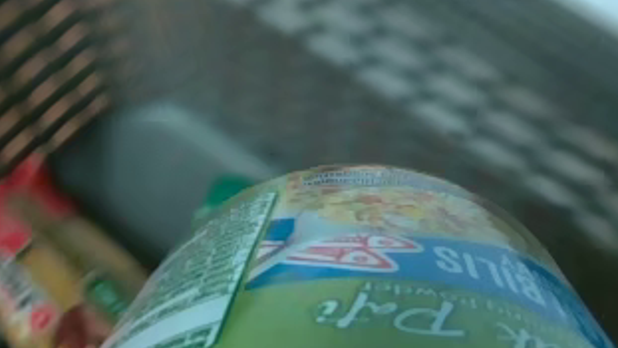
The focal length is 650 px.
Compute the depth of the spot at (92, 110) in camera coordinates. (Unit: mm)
481

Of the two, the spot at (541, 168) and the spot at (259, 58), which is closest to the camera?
spot at (541, 168)

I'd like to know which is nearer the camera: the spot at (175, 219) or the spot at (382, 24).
spot at (382, 24)

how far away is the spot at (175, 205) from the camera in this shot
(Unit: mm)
491

